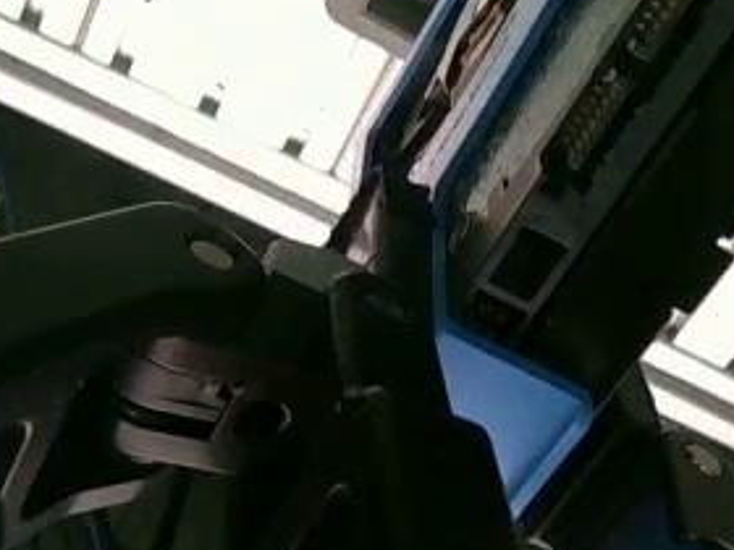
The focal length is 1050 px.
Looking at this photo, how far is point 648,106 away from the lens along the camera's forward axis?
0.11 m

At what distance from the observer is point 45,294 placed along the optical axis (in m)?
0.09

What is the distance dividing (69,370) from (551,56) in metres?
0.07

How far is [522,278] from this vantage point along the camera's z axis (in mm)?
117

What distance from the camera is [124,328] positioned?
0.10 meters

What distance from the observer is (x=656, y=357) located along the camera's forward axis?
50.0 cm

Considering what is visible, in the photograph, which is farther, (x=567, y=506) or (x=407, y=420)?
(x=567, y=506)

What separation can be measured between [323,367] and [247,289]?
0.038ft

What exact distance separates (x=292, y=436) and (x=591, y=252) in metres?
0.04

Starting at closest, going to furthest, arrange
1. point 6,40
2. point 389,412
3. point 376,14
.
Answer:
point 389,412 → point 376,14 → point 6,40

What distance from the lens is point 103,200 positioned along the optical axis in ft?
4.53

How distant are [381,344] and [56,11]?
0.38 m

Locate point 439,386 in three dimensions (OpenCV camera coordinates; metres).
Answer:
(0.007, 0.011, 0.105)

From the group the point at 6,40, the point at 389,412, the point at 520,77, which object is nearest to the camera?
the point at 389,412

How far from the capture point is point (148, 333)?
3.91 inches

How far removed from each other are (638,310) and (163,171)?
376 millimetres

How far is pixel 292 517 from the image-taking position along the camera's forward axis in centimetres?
9.4

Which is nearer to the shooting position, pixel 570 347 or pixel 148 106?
pixel 570 347

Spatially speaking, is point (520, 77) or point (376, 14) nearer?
point (520, 77)

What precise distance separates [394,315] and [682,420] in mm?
436

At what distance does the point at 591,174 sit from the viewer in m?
0.11

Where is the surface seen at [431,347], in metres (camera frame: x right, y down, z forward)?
(0.007, 0.008, 0.111)

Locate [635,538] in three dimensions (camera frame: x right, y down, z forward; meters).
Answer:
(0.030, 0.030, 0.115)
